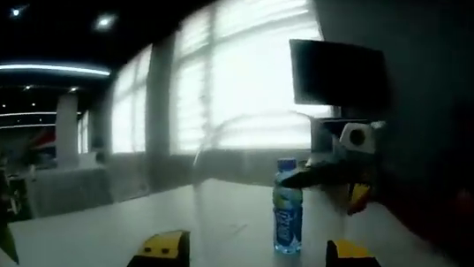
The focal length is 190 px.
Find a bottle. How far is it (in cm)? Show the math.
Location: (288, 200)
Edges: (274, 205), (301, 205)
Apparent span = 301 - 274 = 27 px
Physical span ≈ 5.8 cm
Depth = focal length × physical span / apparent span = 190 × 5.8 / 27 = 40.8 cm
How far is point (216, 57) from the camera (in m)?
1.756
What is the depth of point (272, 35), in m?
1.465
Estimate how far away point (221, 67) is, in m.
1.731
